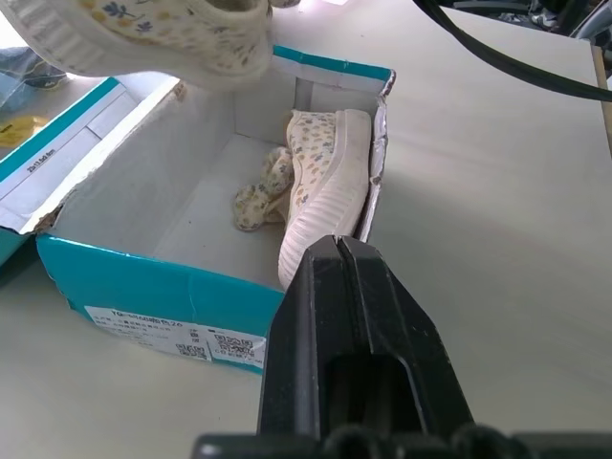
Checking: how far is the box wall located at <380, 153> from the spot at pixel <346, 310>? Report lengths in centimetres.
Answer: Straight line: 17.7 centimetres.
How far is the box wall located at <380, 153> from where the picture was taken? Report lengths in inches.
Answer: Roughly 8.9 inches.
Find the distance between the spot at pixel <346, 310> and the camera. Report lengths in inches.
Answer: Its depth is about 2.5 inches.
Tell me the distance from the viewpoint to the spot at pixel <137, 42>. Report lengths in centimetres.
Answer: I'd say 15.7 centimetres.
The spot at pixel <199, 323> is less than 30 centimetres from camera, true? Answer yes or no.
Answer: Yes
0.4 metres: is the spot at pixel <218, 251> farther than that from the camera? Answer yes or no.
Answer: No
